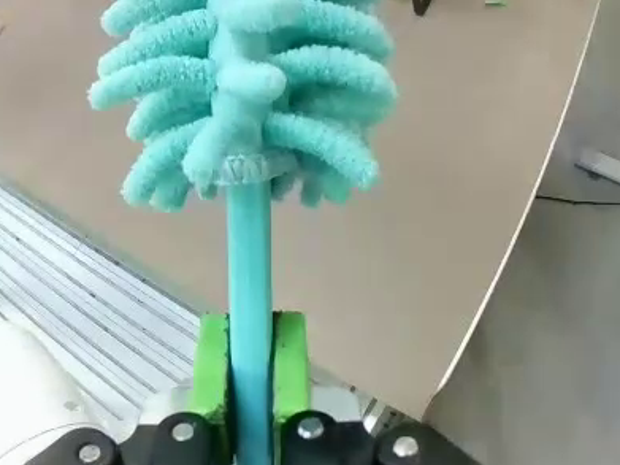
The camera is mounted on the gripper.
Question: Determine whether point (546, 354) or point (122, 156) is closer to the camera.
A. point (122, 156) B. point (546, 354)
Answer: A

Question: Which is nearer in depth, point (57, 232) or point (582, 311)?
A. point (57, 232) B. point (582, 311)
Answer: A

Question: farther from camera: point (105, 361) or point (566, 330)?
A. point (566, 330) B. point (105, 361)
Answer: A

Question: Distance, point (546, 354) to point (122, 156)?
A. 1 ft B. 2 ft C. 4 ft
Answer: C

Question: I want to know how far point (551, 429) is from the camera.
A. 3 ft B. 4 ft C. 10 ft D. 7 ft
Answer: B

